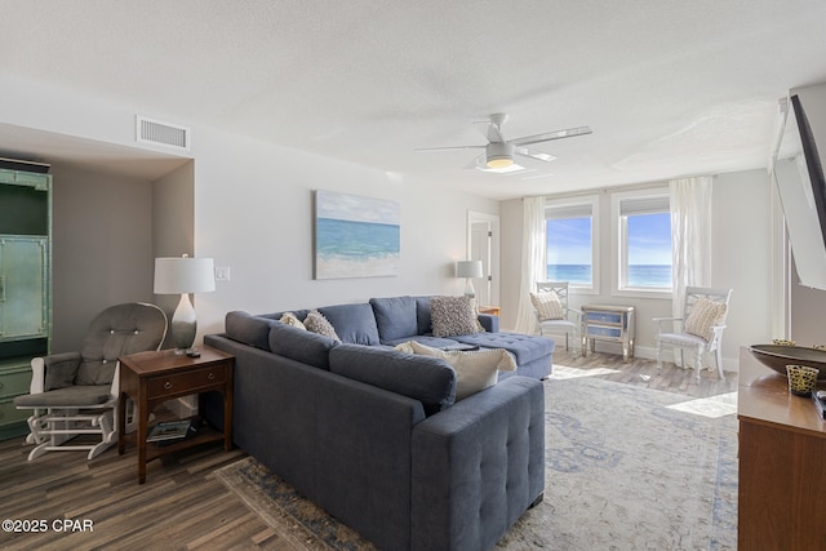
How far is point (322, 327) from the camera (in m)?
3.305
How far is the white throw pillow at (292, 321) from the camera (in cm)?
312.8
